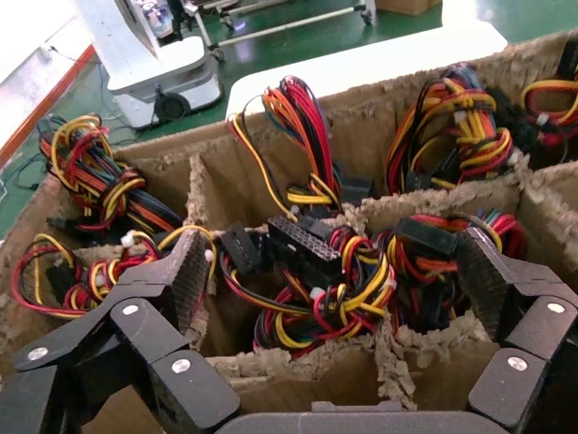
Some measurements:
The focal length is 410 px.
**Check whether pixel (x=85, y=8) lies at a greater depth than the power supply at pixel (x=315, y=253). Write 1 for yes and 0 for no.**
1

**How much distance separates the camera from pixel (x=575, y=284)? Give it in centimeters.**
17.1 cm

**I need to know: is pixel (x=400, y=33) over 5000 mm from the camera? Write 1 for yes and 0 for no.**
0

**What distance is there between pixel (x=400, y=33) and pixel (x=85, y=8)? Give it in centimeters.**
183.0 cm

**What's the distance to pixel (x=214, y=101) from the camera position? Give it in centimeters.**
253.2 cm

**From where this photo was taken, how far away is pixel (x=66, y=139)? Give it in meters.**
0.259 m

